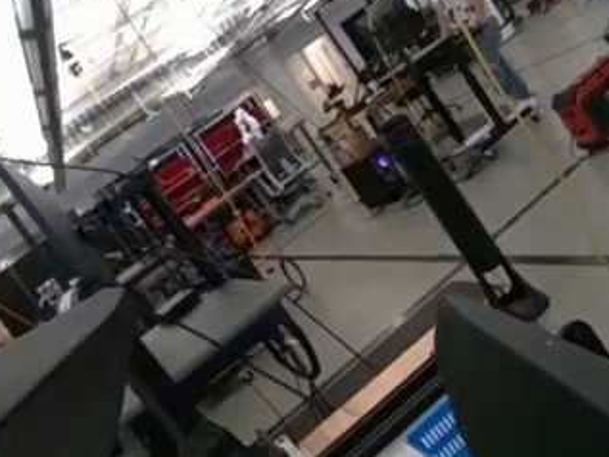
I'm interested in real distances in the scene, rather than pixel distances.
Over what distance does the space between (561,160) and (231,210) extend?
6.967 ft

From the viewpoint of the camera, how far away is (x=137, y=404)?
113.3cm

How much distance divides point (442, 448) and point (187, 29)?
3.97 m

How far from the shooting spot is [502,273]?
262.0cm

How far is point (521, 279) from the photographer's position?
8.694 feet

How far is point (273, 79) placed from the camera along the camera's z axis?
4.46 metres

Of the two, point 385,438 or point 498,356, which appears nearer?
point 498,356

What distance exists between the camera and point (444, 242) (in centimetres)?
367.0

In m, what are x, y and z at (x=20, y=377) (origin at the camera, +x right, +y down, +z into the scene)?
(-0.033, 0.017, 0.069)

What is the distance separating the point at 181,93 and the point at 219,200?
802 millimetres

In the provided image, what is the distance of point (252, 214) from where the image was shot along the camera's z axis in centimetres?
445.7

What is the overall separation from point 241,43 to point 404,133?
7.300ft

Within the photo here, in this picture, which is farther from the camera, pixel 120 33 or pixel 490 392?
pixel 120 33

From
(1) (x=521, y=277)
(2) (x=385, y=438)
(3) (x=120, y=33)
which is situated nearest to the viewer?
(2) (x=385, y=438)

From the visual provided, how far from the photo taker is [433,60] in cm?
422.9

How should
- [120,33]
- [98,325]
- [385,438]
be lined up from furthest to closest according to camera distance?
1. [120,33]
2. [385,438]
3. [98,325]

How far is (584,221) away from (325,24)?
7.625ft

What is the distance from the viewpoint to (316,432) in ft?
3.03

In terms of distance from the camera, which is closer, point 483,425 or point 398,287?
point 483,425

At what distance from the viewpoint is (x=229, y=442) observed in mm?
805

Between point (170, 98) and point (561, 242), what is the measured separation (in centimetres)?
264.2

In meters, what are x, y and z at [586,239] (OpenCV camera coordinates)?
(1.223, 0.044, 2.882)

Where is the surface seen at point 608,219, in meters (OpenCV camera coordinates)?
(1.325, -0.041, 2.910)
